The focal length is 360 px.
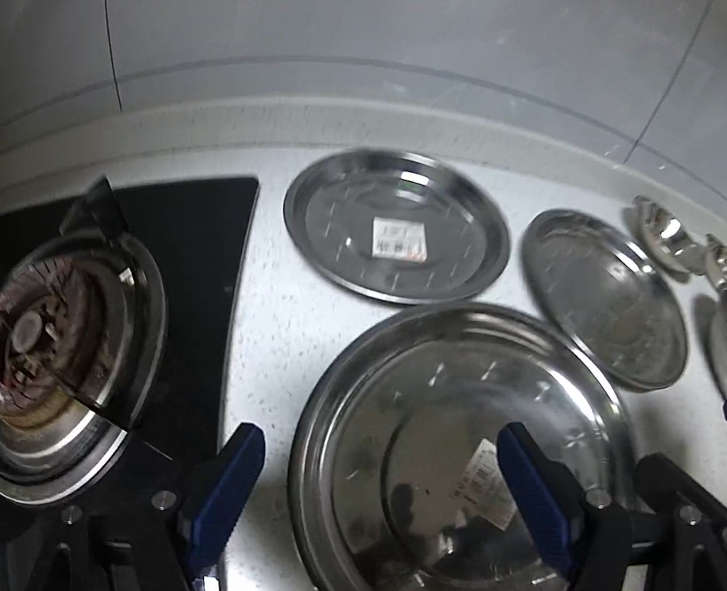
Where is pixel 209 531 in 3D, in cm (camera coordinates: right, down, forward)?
(-3.7, 5.4, 6.4)

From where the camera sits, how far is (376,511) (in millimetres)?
133

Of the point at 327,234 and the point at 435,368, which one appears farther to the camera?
the point at 327,234

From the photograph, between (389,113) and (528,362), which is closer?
(528,362)

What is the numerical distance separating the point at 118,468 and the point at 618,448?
267 mm

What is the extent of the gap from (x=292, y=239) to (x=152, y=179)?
15.4 centimetres

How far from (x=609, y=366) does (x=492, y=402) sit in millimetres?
98

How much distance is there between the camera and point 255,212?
23.4 centimetres

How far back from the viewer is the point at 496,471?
148 millimetres

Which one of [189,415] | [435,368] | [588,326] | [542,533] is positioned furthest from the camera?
[588,326]

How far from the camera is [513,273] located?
0.759ft

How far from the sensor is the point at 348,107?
0.27 metres

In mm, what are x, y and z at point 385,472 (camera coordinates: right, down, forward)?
(9, 78, 145)

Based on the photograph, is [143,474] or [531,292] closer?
[143,474]

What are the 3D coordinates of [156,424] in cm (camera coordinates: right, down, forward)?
(-9.8, 5.8, 13.9)

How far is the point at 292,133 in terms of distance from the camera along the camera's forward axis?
279 millimetres

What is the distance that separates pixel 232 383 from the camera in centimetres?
16.2

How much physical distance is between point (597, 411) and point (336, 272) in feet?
0.59

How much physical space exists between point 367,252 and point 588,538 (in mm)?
192

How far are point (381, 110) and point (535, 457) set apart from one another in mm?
276

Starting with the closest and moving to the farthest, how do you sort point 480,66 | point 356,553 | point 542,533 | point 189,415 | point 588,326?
point 542,533 < point 356,553 < point 189,415 < point 588,326 < point 480,66

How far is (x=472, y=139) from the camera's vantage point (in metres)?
0.29

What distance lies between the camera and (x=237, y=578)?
4.24 inches
